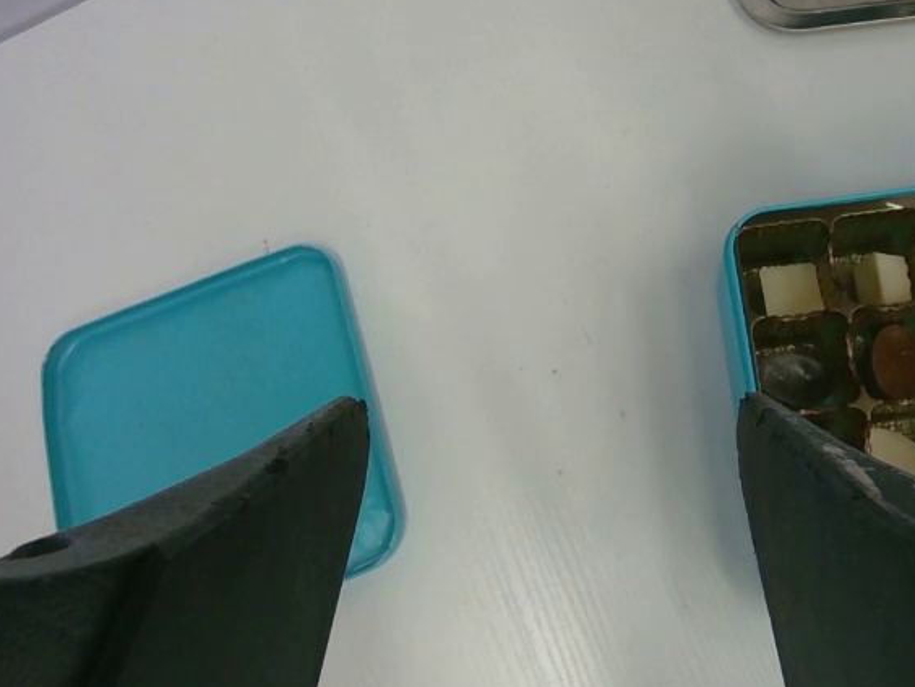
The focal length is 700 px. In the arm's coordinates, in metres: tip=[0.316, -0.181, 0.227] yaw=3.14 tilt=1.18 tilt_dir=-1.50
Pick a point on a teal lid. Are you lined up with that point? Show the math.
Teal lid: at (192, 374)
Where the gripper would land if lowered straight down: (624, 477)
Gap right in the picture ≈ -0.243 m
Gap up in the picture ≈ 0.062 m
Picture right, in the arm's axes = (cos(yaw), sin(yaw)) = (cos(3.14), sin(3.14)) = (-1.000, 0.002)
Picture up, in the arm's axes = (-sin(yaw), cos(yaw)) = (-0.002, -1.000)
Move = gap right × picture right + gap up × picture up = -0.243 × (-1.000, 0.002) + 0.062 × (-0.002, -1.000) = (0.243, -0.062) m
New position = tip + move = (0.316, -0.181) + (0.243, -0.062) = (0.559, -0.243) m
Distance to move = √(0.243² + (-0.062)²) = 0.251 m
Lined up (within 0.02 m)? 0.251 ≥ 0.02, so no
